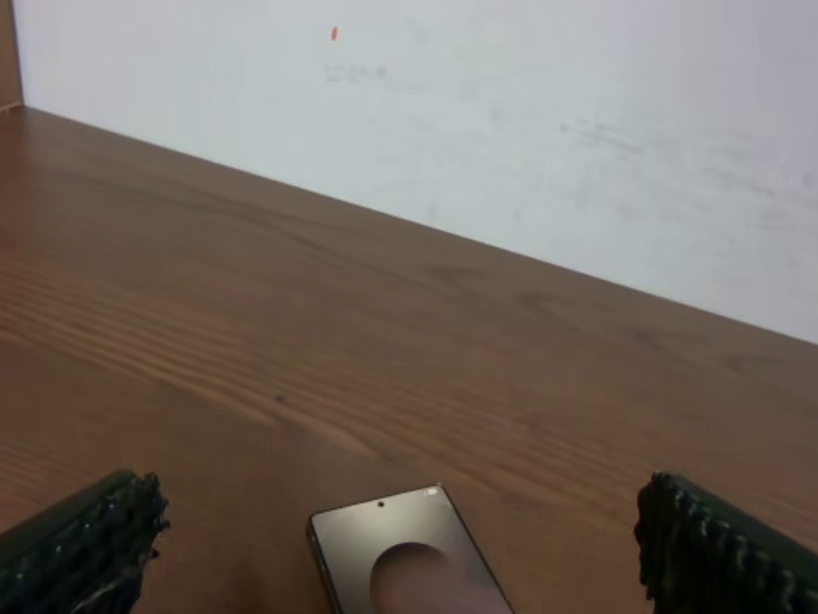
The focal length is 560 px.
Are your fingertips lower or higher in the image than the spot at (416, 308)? lower
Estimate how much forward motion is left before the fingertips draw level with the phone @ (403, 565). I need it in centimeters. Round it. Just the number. 11
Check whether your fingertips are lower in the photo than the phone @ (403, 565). no
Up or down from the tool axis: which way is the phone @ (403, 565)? down
